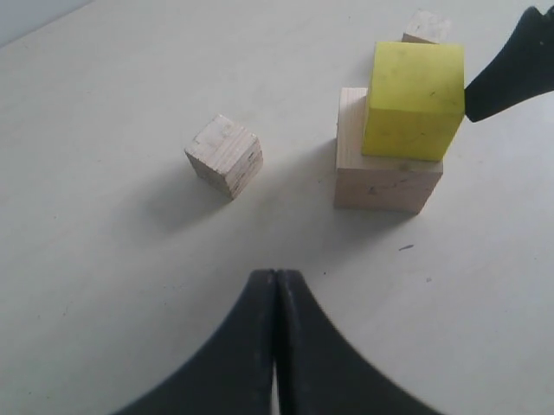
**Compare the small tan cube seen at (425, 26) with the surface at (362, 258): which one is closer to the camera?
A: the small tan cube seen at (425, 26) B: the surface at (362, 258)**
B

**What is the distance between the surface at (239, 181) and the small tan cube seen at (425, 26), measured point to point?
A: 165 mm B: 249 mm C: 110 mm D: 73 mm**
B

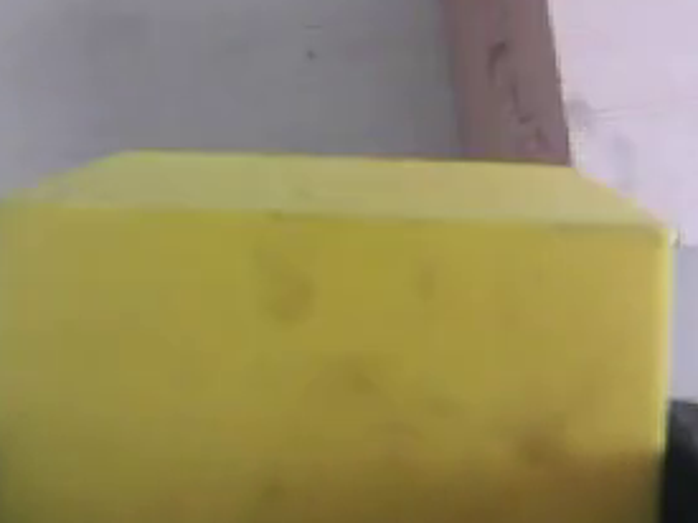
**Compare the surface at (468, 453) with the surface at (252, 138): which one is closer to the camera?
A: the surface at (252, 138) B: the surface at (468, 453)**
B

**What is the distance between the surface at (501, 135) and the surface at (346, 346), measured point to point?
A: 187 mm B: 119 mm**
A

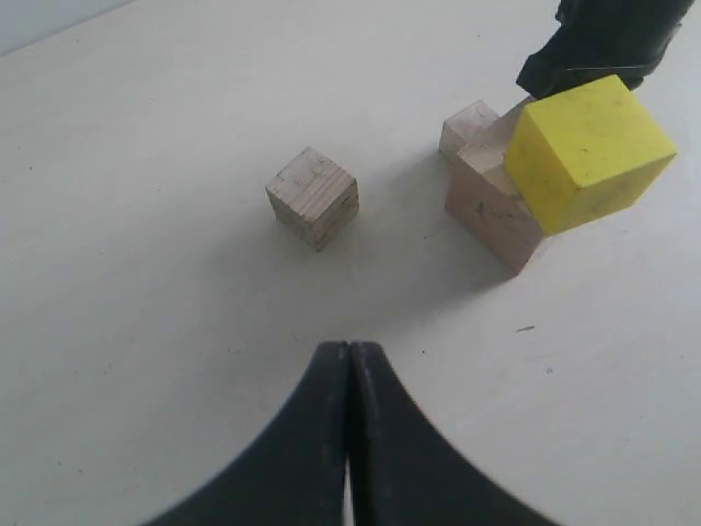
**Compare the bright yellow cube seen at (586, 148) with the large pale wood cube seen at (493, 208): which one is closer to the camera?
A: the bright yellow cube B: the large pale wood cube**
A

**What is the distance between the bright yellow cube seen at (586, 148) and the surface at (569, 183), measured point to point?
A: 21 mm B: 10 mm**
A

